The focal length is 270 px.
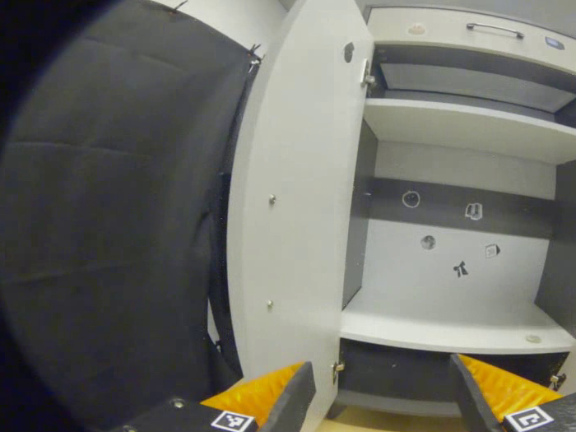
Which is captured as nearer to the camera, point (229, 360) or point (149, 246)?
point (149, 246)

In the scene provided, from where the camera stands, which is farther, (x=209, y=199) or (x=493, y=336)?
(x=209, y=199)

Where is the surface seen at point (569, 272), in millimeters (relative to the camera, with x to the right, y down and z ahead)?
(582, 135, 301)

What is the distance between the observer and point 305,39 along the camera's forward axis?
0.682 ft

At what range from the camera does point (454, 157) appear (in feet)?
1.875

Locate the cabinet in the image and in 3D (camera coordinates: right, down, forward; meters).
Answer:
(464,178), at (0.443, -0.121, 0.559)

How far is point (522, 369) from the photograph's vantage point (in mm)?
344

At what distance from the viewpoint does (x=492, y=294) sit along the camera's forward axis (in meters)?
0.508

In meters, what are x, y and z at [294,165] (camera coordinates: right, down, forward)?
(0.005, -0.054, 0.250)

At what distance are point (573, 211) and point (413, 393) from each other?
0.616 metres

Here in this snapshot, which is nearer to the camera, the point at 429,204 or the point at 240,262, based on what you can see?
the point at 240,262

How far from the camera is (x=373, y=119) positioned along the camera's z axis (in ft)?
1.657

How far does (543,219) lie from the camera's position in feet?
1.451

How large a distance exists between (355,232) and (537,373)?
1.916ft

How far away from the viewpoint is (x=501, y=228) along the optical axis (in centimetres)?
50.6

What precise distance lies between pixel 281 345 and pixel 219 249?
0.868m

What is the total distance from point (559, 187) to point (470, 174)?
0.265 metres

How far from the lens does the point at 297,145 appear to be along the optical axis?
24.7 cm
